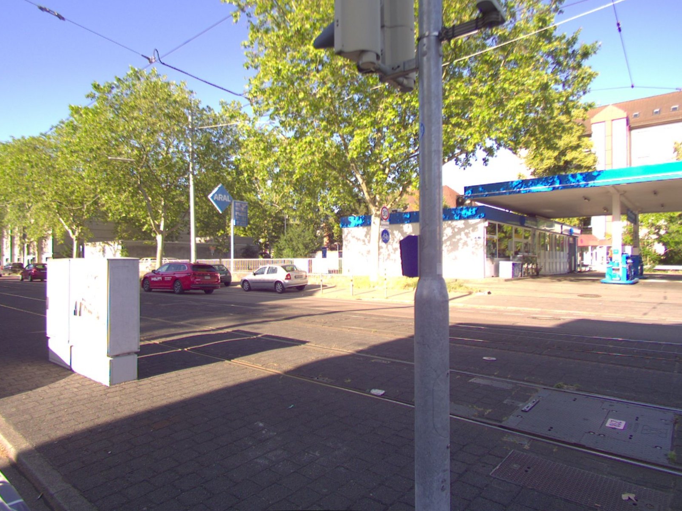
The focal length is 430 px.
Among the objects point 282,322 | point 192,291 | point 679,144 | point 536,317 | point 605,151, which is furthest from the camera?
point 605,151

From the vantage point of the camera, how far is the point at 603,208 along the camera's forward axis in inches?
1134

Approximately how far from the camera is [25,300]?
50.4ft

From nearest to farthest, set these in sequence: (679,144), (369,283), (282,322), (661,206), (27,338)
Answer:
(27,338) < (282,322) < (369,283) < (661,206) < (679,144)

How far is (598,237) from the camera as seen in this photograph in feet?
170

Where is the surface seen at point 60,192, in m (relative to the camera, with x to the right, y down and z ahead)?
(-24.93, -5.44, 36.46)

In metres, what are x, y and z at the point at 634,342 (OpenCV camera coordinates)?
(4.67, 1.35, 7.07)

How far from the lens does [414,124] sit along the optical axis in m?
1.89

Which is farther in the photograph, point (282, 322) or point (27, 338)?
point (282, 322)

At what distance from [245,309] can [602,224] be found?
5216 centimetres

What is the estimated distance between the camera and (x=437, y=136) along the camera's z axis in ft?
6.35

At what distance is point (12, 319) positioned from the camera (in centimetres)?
1012

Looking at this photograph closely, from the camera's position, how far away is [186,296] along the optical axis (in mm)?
18153

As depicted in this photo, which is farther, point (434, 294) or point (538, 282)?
point (538, 282)

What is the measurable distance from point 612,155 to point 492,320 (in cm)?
5127

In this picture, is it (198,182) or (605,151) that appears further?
(605,151)

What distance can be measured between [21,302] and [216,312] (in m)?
8.88

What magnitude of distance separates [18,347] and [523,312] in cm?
1234

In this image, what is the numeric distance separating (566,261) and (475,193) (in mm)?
20468

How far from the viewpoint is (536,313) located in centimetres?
1273

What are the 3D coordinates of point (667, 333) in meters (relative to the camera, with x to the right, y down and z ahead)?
(6.18, 1.44, 8.45)

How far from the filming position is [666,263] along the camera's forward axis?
148ft

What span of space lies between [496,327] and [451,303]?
7159 mm
